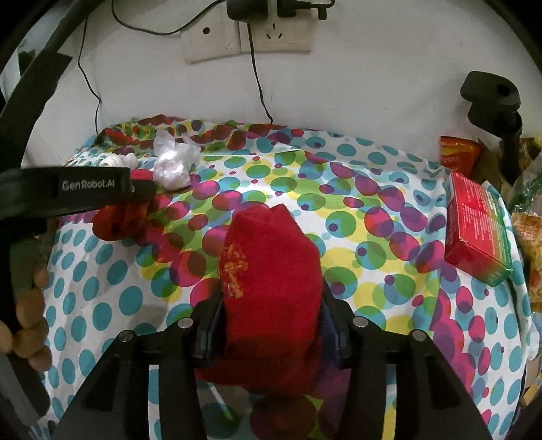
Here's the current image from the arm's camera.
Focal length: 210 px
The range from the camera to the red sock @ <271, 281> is 3.3 in.
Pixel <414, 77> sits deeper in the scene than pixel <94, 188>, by 3.1 in.
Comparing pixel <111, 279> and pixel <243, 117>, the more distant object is pixel <243, 117>.
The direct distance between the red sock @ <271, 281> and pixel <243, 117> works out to 10.1 in.
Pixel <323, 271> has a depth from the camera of 5.3 in.
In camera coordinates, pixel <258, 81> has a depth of 8.5 in.
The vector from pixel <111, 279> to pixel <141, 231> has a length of 2.1 in.
